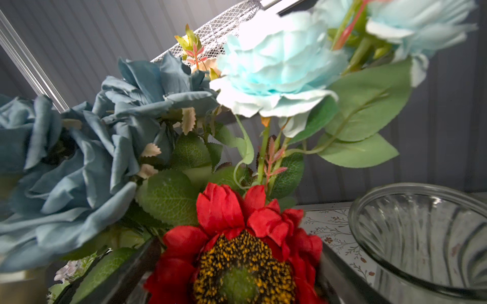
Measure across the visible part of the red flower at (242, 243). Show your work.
Actual size ≈ 8.3 cm
Endpoints: (164, 243), (322, 243)
Apparent size = 322 - 164 = 158 px
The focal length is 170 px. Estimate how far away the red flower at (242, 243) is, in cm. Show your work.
Depth = focal length * actual size / apparent size = 170 * 8.3 / 158 = 8.9 cm
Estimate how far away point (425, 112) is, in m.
0.327
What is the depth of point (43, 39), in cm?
56.2
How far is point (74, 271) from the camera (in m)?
0.446
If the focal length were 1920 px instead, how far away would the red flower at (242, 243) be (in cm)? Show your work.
Depth = focal length * actual size / apparent size = 1920 * 8.3 / 158 = 100.9 cm
